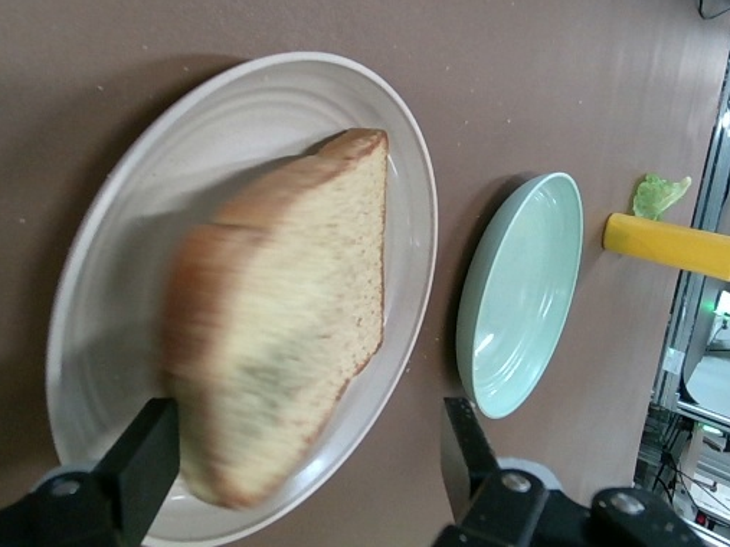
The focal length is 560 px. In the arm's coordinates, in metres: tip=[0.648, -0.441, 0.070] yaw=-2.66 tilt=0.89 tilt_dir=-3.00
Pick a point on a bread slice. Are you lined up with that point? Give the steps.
Bread slice: pixel (272, 320)
Spot straight below the gripper: (260, 388)
Offset right in the image ≈ 0.011 m
Offset up in the image ≈ 0.019 m
Image right, in the arm's axes = (cos(yaw), sin(yaw)) = (cos(-2.66), sin(-2.66)) = (-0.886, -0.463)
Image up, in the arm's axes = (-sin(yaw), cos(yaw)) = (0.463, -0.886)
Move = offset right · image right + offset up · image up = 0.011 · (-0.886, -0.463) + 0.019 · (0.463, -0.886) = (-0.001, -0.022) m
Goal = tip + move = (0.648, -0.441) + (-0.001, -0.022) = (0.647, -0.463) m
Length of the move = √((-0.001)² + (-0.022)²) = 0.022 m
Lined up (within 0.02 m)? 0.022 ≥ 0.02, so no
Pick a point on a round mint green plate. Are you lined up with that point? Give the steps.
Round mint green plate: pixel (519, 288)
Spot straight below the gripper: (260, 388)
Offset right in the image ≈ 0.324 m
Offset up in the image ≈ -0.118 m (measured parallel to the ground, though from here the point appears above the landing spot)
Image right, in the arm's axes = (cos(yaw), sin(yaw)) = (cos(-2.66), sin(-2.66)) = (-0.886, -0.463)
Image up, in the arm's axes = (-sin(yaw), cos(yaw)) = (0.463, -0.886)
Move = offset right · image right + offset up · image up = 0.324 · (-0.886, -0.463) + (-0.118) · (0.463, -0.886) = (-0.342, -0.045) m
Goal = tip + move = (0.648, -0.441) + (-0.342, -0.045) = (0.306, -0.486) m
Length of the move = √((-0.342)² + (-0.045)²) = 0.345 m
Lined up (within 0.02 m)? 0.345 ≥ 0.02, so no
